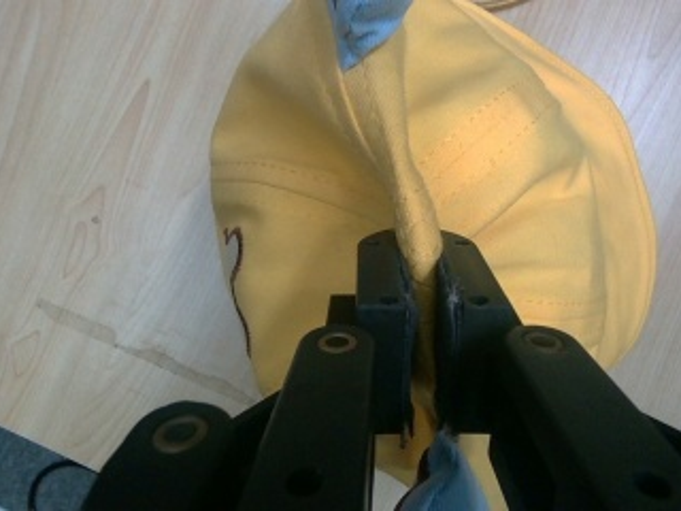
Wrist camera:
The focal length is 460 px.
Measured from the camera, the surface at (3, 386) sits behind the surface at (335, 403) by 245 mm.
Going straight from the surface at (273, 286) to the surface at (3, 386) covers 259 mm.
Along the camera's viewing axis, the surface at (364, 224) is 139 mm out.
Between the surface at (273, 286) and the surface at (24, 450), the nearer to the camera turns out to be the surface at (273, 286).
